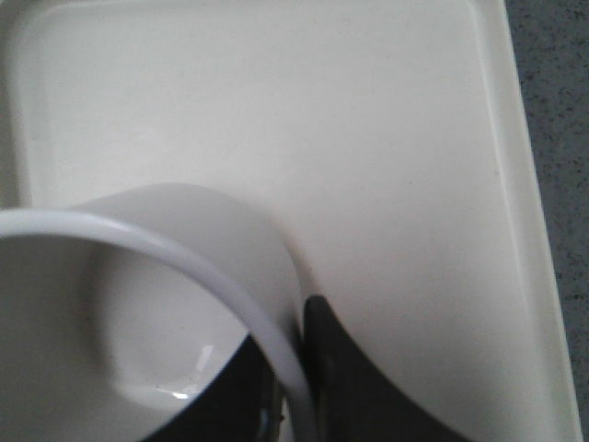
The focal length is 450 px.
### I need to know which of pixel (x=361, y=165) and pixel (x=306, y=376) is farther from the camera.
Pixel (x=361, y=165).

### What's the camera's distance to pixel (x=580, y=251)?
Approx. 21.0 centimeters.

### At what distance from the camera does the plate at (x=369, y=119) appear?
Approx. 20.2 centimeters.

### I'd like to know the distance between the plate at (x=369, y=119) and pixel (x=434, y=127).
Approx. 3.0 centimeters.

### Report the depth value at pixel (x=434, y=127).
Approx. 20.4 centimeters.

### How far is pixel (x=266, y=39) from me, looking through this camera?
Approx. 20.0 centimeters.

